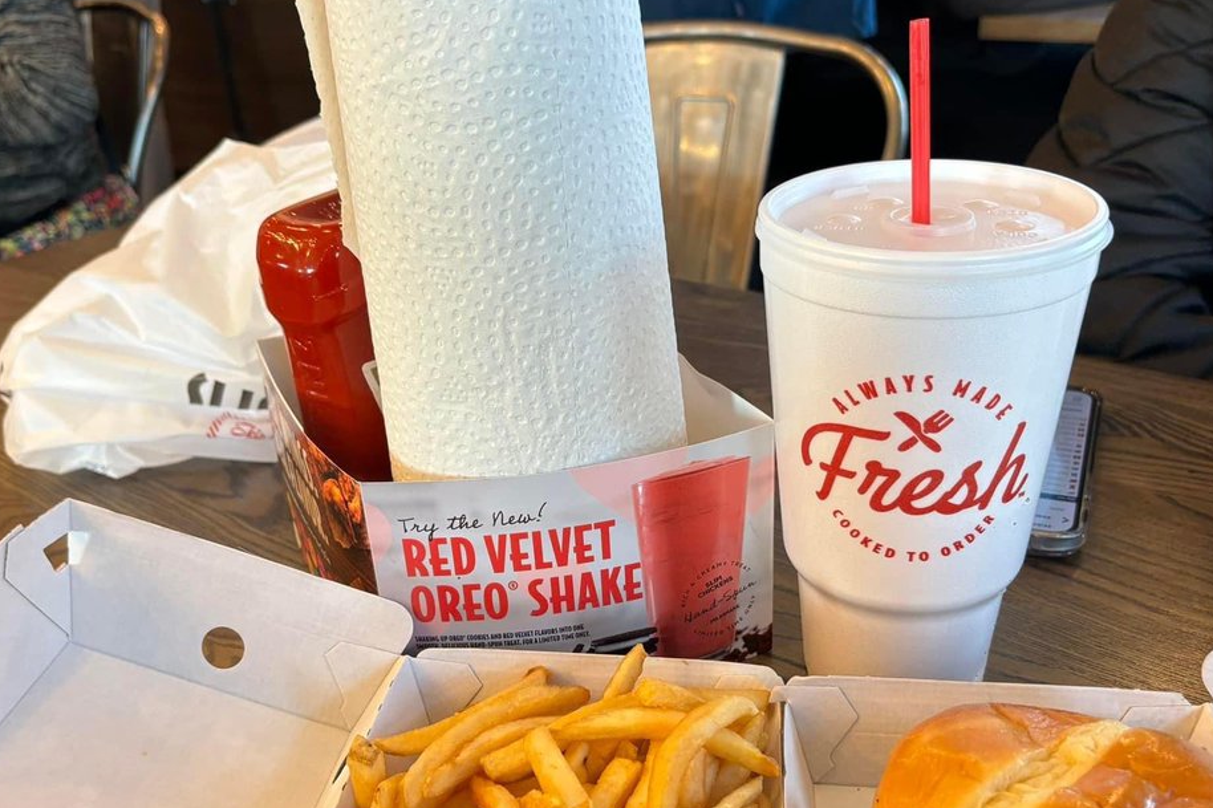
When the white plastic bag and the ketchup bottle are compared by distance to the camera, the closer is the ketchup bottle.
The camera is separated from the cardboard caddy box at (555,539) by 49.7 cm.
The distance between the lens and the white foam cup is 43.5 cm.
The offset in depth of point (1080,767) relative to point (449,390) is -7.2 cm.
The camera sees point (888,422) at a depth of 44.1 cm.
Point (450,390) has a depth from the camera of 48.1 cm.
